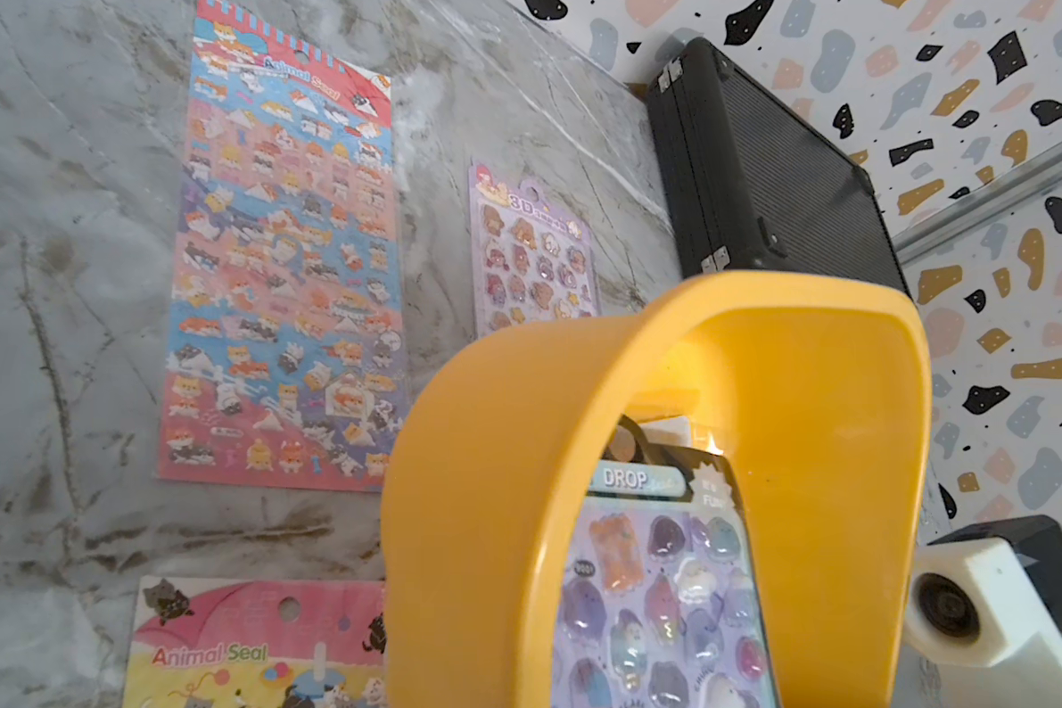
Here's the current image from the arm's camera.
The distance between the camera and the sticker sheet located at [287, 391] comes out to 236 mm.
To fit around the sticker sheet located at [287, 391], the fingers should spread 92 mm.
